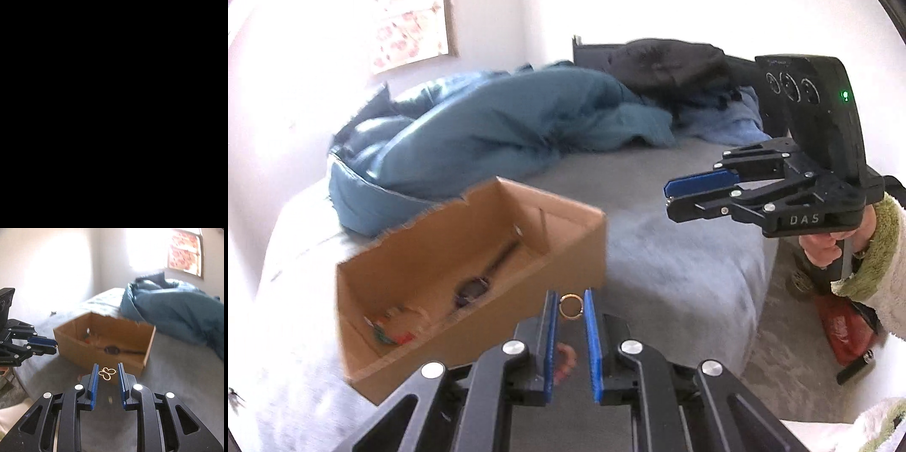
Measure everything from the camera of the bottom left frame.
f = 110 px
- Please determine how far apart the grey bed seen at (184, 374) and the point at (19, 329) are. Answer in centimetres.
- Approximately 50.9 cm
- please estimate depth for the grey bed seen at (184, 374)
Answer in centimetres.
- Approximately 31.8 cm
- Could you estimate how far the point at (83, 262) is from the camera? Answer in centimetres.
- Approximately 156.9 cm
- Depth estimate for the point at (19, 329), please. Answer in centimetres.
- Approximately 15.1 cm
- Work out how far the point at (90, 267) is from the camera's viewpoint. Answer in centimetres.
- Approximately 174.8 cm
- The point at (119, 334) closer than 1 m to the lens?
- Yes
